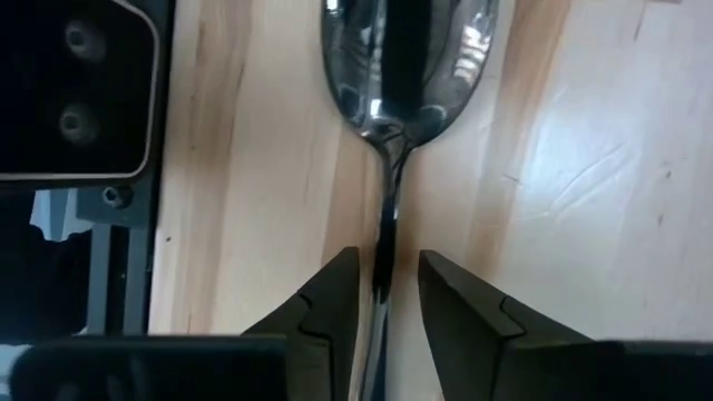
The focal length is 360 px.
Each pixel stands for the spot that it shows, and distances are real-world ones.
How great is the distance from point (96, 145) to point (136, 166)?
0.044ft

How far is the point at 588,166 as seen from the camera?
0.100 meters

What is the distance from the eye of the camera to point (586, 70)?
0.318ft

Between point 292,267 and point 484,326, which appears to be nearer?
point 484,326

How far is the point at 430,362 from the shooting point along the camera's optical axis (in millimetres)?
110

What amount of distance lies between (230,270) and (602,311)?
111 millimetres

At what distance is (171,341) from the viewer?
3.5 centimetres

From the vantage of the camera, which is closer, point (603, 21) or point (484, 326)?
point (484, 326)

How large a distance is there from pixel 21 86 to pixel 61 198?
0.050 m

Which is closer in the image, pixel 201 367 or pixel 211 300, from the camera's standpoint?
pixel 201 367

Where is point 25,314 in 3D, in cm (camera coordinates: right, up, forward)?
(-10.5, -3.5, 11.4)

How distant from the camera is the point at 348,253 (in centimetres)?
9.8

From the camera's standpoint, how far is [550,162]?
0.100 m

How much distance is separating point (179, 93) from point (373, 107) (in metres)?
0.056

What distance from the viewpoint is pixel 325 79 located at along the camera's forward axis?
0.331 ft

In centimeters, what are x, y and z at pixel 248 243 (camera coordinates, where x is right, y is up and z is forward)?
(-3.2, -1.2, 10.9)

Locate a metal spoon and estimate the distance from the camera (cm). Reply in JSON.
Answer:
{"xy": [407, 67], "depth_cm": 9.4}

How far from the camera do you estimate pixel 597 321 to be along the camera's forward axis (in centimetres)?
10.6
